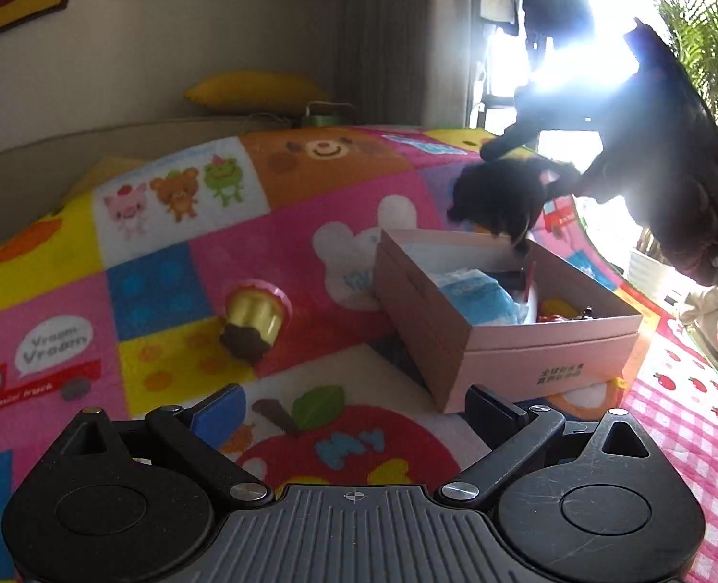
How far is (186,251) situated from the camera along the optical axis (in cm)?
33.8

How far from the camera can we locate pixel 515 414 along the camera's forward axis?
0.331ft

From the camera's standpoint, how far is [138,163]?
2.280 ft

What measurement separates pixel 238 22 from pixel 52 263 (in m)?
1.074

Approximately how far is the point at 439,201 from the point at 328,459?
35.1cm

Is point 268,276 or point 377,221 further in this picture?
point 377,221

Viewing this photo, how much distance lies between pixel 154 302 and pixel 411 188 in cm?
32.1

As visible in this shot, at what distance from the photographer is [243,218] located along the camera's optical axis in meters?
0.369

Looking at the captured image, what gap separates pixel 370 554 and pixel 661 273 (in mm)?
1787

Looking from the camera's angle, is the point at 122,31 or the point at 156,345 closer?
the point at 156,345

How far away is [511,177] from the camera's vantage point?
0.265 meters

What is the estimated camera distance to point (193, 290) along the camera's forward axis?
12.81 inches

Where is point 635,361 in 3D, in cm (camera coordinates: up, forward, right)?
(-7.4, 29.6, 29.8)

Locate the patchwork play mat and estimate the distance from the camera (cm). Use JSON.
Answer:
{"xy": [161, 271], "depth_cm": 32.1}

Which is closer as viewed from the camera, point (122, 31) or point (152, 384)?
point (152, 384)

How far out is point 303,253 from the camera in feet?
1.250

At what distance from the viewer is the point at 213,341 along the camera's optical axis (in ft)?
0.913

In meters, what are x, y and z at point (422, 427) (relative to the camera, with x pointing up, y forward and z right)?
(-0.087, 0.217, 0.041)
